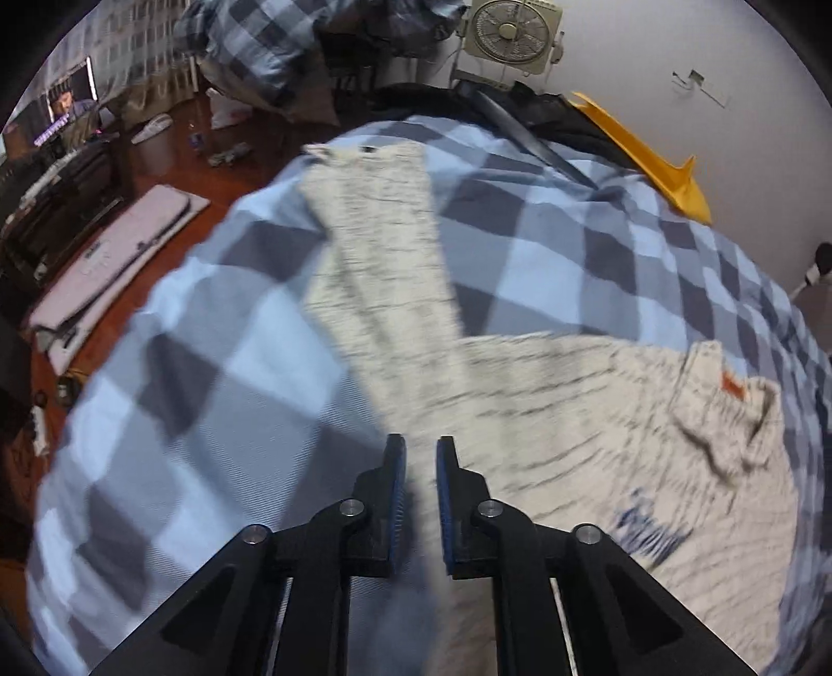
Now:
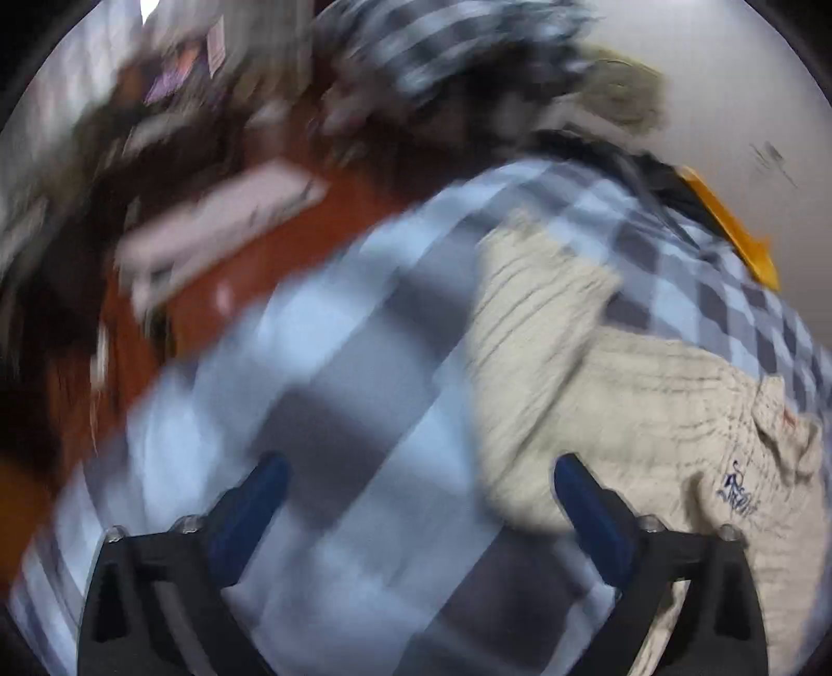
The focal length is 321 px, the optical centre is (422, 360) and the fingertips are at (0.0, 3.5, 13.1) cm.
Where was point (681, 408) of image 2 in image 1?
[539, 436]
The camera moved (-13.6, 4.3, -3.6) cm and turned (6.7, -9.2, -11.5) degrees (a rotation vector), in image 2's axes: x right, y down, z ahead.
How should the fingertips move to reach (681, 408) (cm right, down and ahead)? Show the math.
Same point in image 1: (539, 436)
Lens distortion: too large to triangulate
Depth by eye ~ 19.0 cm
Right of the camera ~ 20.5 cm
Down from the camera ~ 3.9 cm
Offset = (right, down, depth) - fingertips = (20.5, 3.9, 19.0) - (0.0, 3.5, 13.1) = (20.5, 0.4, 5.9) cm
If I closed now, would that point be between the fingertips? no
